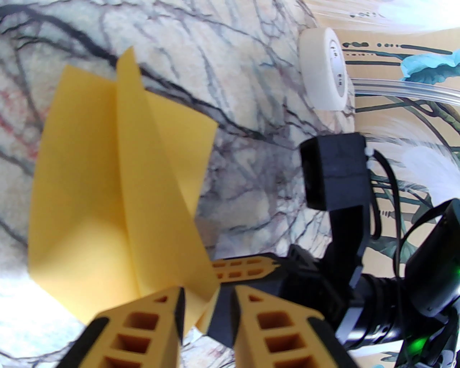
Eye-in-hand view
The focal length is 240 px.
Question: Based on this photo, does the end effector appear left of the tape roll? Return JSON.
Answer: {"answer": true}

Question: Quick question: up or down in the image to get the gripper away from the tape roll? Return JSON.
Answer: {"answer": "down"}

